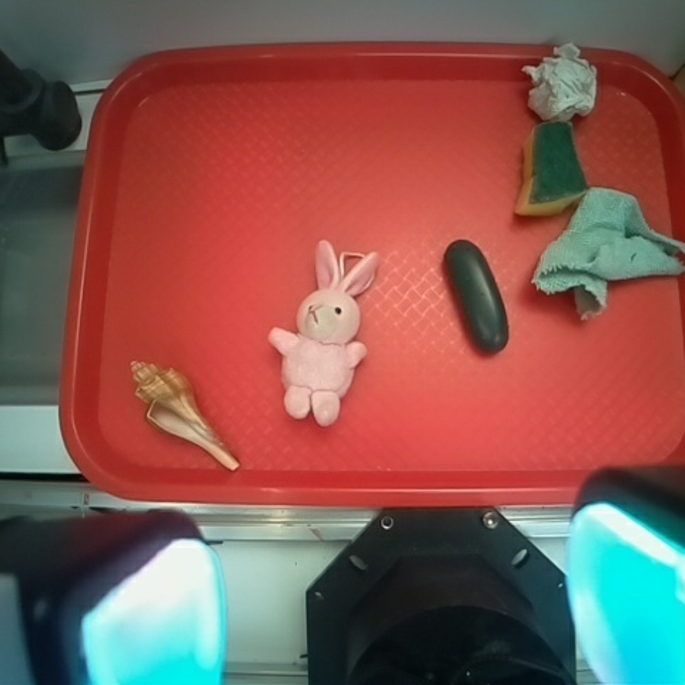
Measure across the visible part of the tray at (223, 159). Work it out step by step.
Real size ≈ 29.8 cm
Edges: (393, 44), (393, 505)
Size in pixels = 505 - 44 = 461 px
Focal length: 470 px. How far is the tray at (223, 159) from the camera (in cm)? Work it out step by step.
Depth = focal length × real size / size in pixels = 470 × 29.8 / 461 = 30.4 cm
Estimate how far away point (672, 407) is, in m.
0.298
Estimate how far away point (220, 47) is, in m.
0.310
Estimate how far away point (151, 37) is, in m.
0.300
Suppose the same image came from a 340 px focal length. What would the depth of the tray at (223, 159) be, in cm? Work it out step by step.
Depth = focal length × real size / size in pixels = 340 × 29.8 / 461 = 22.0 cm
